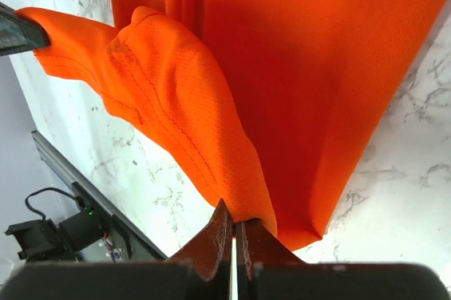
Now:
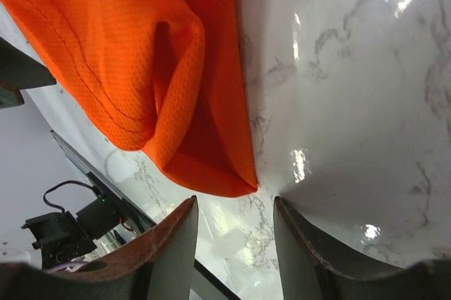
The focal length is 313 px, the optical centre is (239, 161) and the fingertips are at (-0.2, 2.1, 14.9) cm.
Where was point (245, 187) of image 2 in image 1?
[311, 235]
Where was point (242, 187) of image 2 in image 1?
[308, 235]
